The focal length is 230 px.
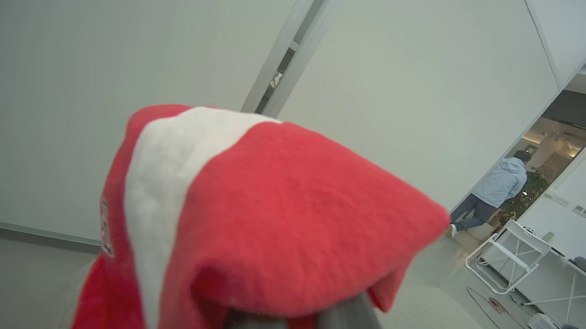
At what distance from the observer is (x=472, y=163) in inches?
35.29

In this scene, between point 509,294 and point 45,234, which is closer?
point 45,234

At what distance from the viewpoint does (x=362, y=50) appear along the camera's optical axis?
54.5 centimetres

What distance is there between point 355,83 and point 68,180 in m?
0.730

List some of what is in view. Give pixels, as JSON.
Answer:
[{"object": "person", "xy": [497, 192]}]

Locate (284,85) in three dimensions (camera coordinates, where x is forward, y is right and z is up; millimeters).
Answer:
(541, -18, 190)

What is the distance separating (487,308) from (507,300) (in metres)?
0.659

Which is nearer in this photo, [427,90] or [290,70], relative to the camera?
[290,70]

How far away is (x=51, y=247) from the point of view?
1.803 feet

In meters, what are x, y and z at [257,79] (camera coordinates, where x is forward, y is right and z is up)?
(0.516, -0.082, 0.194)

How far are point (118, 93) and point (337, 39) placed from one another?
0.487m

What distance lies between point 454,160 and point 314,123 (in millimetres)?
620

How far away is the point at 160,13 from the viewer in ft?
1.322

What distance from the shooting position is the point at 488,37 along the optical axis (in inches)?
24.47

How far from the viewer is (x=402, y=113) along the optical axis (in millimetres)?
673

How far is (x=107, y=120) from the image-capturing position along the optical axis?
18.19 inches

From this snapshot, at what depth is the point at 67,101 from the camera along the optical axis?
42.3cm

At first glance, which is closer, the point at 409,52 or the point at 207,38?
the point at 207,38
